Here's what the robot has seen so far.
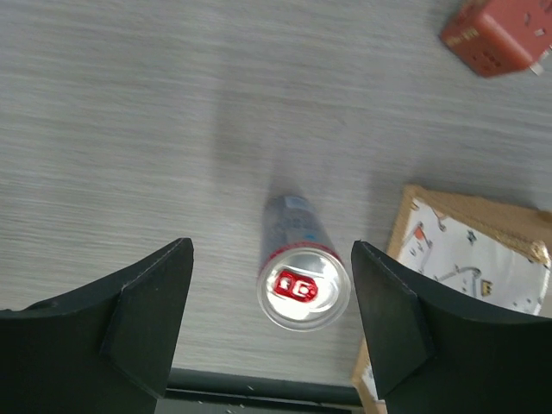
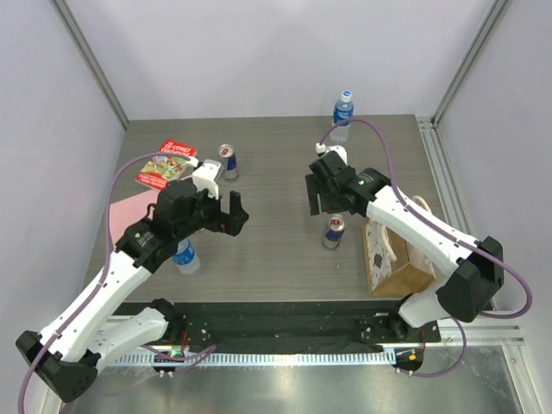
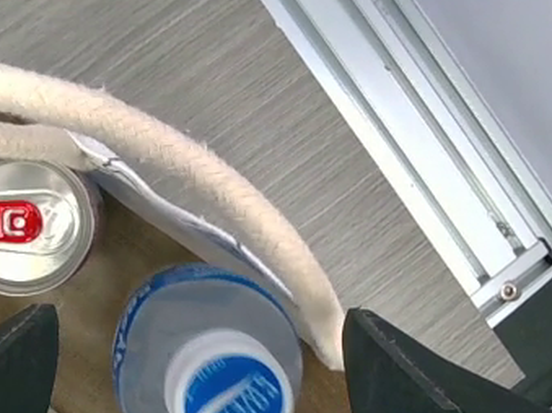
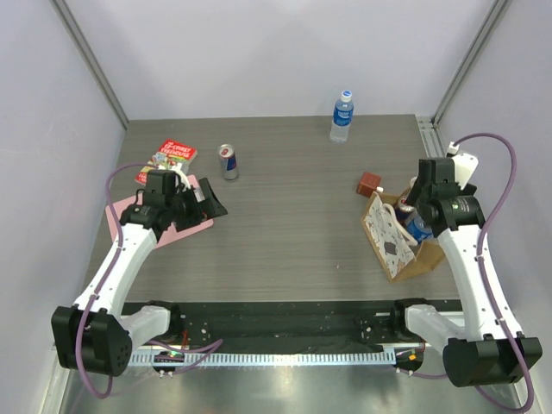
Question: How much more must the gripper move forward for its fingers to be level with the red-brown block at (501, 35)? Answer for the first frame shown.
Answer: 15.8 centimetres

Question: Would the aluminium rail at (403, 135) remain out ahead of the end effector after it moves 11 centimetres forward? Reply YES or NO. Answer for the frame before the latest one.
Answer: YES

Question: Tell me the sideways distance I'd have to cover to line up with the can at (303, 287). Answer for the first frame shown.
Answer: Right by 1.7 centimetres

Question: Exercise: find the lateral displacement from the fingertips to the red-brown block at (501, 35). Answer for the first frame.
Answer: Right by 15.7 centimetres

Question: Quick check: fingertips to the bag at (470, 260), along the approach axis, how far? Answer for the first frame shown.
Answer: 3.4 centimetres

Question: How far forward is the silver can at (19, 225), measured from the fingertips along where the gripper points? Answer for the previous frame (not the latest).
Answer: 6.4 centimetres

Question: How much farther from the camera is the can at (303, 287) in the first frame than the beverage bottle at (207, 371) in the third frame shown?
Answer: 3.3 centimetres

